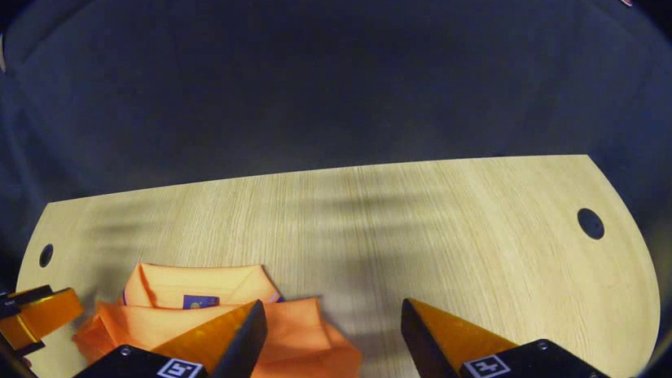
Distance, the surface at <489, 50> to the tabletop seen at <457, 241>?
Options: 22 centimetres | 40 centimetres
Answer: 22 centimetres
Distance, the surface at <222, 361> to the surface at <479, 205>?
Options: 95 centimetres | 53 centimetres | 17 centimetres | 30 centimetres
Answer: 30 centimetres
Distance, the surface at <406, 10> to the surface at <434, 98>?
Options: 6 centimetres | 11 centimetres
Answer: 11 centimetres
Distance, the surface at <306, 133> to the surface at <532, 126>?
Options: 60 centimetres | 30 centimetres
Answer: 30 centimetres
